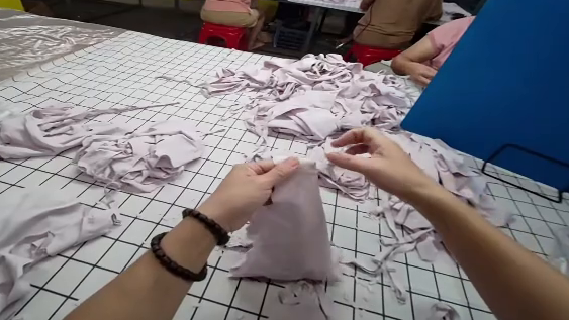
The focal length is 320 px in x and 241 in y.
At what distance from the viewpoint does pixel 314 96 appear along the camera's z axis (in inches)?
33.26

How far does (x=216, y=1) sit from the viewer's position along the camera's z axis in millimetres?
1924

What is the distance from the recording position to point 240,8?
6.506 feet

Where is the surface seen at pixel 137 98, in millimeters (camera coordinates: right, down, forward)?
(-386, -210, 774)

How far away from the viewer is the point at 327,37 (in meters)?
3.317

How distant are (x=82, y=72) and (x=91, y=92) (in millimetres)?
141

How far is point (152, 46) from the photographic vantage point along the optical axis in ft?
3.385

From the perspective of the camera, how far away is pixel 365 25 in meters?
2.027

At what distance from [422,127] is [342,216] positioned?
38.9cm

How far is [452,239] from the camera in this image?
1.164ft

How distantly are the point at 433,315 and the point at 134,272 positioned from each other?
1.302ft

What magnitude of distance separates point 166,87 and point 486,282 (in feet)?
2.736

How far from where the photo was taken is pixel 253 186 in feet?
1.114

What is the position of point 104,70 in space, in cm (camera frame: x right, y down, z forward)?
(-53.9, -34.8, 85.4)

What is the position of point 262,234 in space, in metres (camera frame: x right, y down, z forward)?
(-0.030, 0.117, 0.414)

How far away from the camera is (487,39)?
0.595 m
